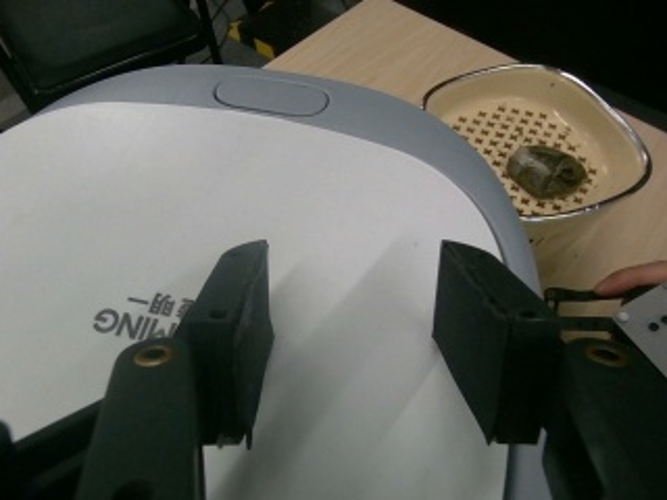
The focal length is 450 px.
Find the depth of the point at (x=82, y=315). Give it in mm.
122
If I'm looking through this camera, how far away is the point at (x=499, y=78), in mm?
369
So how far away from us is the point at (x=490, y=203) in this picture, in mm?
142
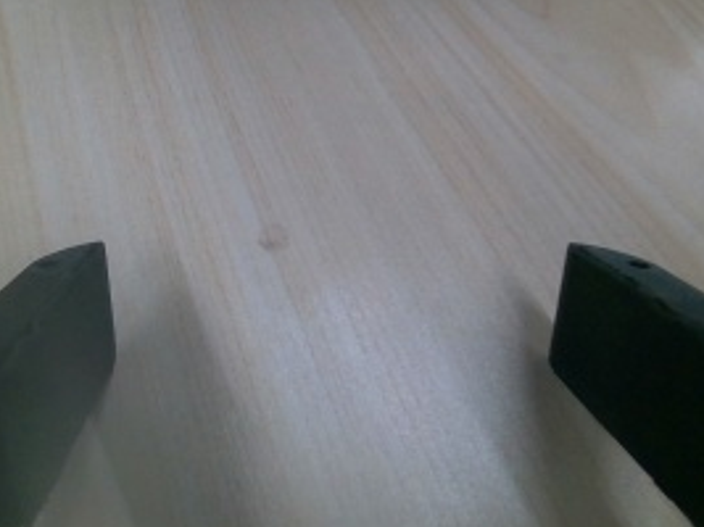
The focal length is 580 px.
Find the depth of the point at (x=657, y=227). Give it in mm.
123
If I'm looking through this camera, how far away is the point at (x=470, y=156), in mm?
127
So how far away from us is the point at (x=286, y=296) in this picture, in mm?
108
